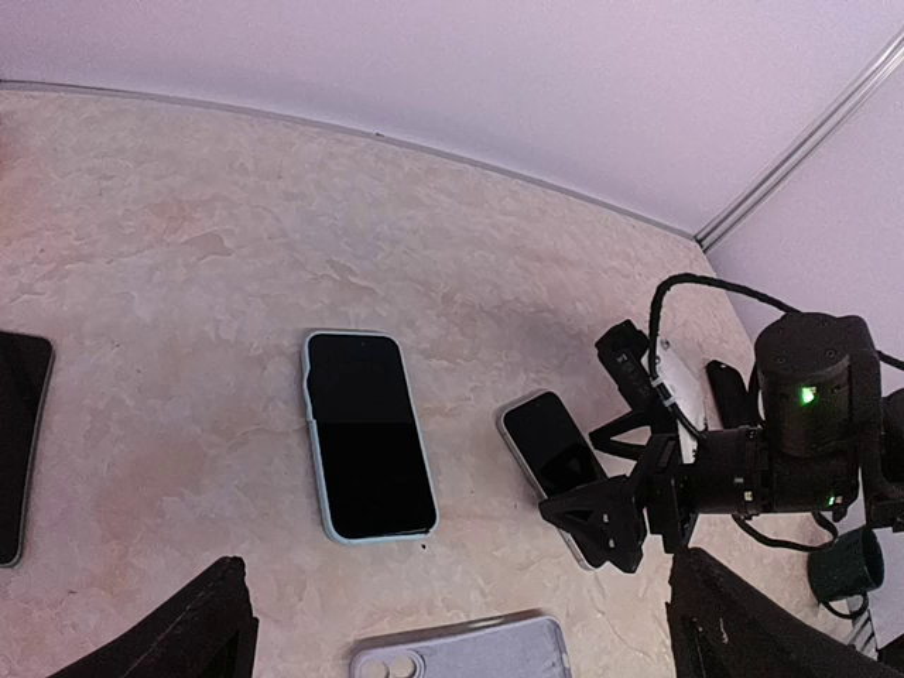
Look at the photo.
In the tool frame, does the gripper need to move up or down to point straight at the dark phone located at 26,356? Move the gripper down.
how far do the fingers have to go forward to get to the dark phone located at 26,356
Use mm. 144 mm or so.
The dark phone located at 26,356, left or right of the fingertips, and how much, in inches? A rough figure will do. Approximately 11 in left.
